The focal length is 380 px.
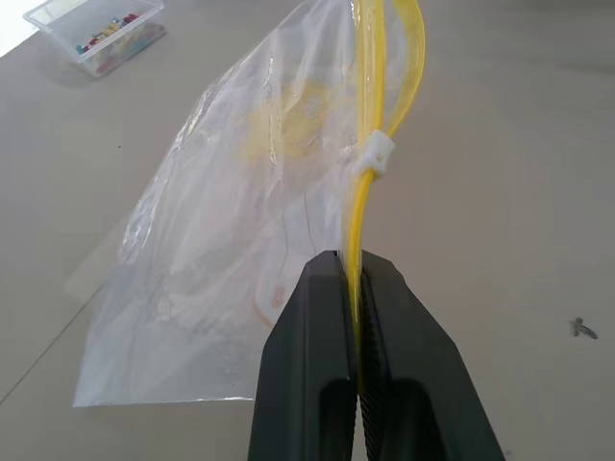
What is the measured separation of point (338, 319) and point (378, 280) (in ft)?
0.04

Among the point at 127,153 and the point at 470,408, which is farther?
the point at 127,153

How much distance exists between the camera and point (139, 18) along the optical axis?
35.7 centimetres

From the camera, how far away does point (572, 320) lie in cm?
13.6

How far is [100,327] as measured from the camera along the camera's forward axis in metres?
0.19

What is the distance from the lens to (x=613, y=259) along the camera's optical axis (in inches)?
5.67

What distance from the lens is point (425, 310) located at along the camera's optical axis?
0.230 feet

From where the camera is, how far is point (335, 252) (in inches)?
3.40

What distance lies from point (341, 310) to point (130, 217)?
0.20 m

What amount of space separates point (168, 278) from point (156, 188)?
68 mm

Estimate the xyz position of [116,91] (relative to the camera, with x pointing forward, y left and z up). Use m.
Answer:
(0.338, 0.170, 0.127)

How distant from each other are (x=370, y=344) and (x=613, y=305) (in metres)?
0.12

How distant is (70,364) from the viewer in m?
0.18

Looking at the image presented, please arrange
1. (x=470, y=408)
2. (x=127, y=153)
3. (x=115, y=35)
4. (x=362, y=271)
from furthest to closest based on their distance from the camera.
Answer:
(x=115, y=35)
(x=127, y=153)
(x=362, y=271)
(x=470, y=408)

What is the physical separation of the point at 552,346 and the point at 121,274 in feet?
0.67

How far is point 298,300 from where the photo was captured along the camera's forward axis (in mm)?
74

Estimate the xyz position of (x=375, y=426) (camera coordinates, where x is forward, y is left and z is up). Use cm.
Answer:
(6.7, -1.2, -3.4)

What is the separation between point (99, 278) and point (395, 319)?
0.640 feet

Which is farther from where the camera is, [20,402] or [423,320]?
[20,402]

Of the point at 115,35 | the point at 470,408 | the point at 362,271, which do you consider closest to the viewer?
the point at 470,408

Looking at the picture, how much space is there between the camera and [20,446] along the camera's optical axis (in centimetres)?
16.2

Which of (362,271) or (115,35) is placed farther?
(115,35)

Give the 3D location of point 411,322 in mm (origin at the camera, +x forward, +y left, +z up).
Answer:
(68, -19, -16)
